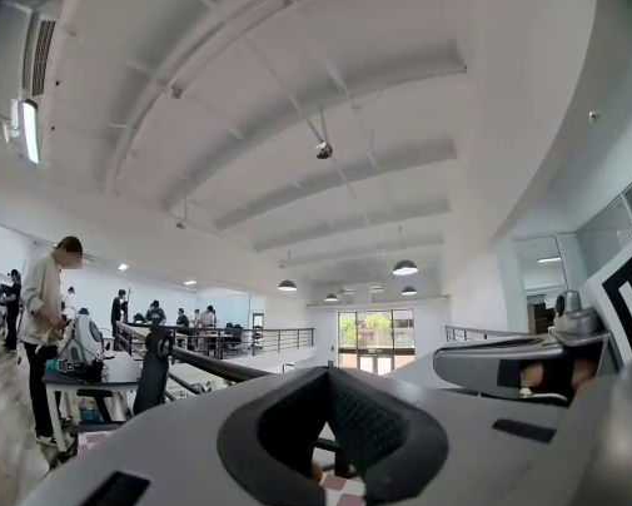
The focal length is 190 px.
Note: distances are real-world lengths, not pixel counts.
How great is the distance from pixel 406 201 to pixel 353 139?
2.13 m

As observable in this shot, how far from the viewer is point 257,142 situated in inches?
105.59

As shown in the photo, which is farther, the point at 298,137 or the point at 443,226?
the point at 443,226

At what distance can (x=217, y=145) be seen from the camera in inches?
112.81

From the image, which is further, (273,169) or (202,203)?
(202,203)

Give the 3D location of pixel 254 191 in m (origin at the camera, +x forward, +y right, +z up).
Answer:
(4.225, -1.405, 1.441)

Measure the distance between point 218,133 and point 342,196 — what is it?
2.75 m

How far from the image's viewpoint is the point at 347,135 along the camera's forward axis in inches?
113.03

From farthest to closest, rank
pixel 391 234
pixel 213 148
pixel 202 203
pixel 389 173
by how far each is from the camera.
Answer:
pixel 391 234 → pixel 202 203 → pixel 389 173 → pixel 213 148

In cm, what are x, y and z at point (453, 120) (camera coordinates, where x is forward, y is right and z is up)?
(226.1, 208.3, 213.5)

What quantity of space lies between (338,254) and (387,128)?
14.469 feet

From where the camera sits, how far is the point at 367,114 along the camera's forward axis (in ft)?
8.13

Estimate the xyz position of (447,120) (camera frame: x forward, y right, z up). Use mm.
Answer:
(2299, 1988, 2130)

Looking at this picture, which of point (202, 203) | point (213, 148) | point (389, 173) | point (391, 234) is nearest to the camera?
point (213, 148)

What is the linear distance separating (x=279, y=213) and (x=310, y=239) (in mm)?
1301

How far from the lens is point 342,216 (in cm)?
504.3

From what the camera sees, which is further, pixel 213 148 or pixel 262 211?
pixel 262 211

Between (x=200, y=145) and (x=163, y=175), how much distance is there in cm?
125.4

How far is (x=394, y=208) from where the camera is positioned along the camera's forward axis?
462.0 cm

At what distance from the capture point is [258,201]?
4.59 meters

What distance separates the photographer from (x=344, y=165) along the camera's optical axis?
3.50m

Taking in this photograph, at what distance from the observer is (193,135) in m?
2.57

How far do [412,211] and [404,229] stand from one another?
2.738ft
